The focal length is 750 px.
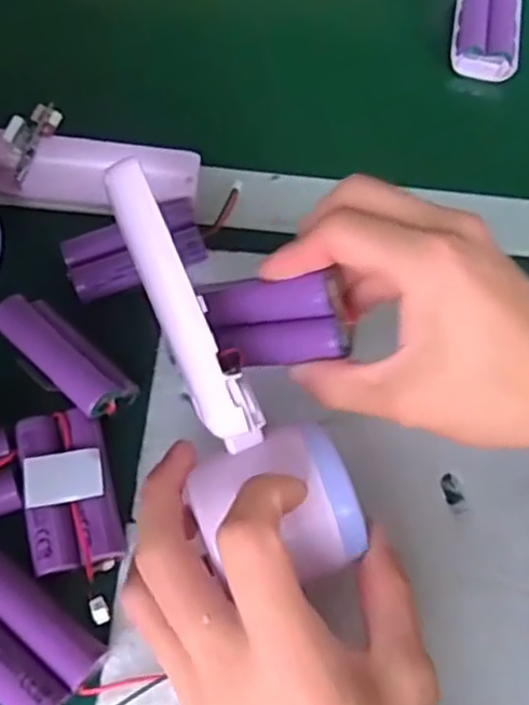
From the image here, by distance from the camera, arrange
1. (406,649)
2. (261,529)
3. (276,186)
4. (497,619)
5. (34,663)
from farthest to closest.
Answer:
(276,186), (497,619), (34,663), (406,649), (261,529)

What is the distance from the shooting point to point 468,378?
0.26 meters

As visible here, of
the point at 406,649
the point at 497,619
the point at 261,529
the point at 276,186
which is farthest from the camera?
the point at 276,186

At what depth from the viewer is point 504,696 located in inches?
11.65

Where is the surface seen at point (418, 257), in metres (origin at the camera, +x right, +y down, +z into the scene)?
(0.052, -0.032, 0.247)

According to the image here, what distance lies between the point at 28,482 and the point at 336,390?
13.3 cm

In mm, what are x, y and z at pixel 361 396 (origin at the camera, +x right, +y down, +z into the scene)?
(35, 16, 271)

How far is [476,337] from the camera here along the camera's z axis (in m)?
0.25

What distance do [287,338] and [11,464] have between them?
0.421 feet

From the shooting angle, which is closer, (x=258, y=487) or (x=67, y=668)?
(x=258, y=487)

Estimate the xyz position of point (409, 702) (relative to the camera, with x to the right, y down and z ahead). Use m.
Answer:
(0.046, 0.109, 0.241)

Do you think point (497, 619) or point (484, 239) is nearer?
point (484, 239)

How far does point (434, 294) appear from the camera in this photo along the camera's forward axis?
0.25 meters

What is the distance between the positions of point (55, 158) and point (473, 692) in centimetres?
29.8

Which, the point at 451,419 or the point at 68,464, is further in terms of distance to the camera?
the point at 68,464

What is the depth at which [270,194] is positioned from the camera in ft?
1.34

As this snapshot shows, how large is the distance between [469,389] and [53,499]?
0.556 ft

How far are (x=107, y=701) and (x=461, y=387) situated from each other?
0.17 metres

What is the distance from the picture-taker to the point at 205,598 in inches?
9.56

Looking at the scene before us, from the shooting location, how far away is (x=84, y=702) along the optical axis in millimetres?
285

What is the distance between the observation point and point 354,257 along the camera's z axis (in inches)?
10.17

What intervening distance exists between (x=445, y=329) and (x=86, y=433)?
16.0 cm

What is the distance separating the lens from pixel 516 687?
29.8 centimetres
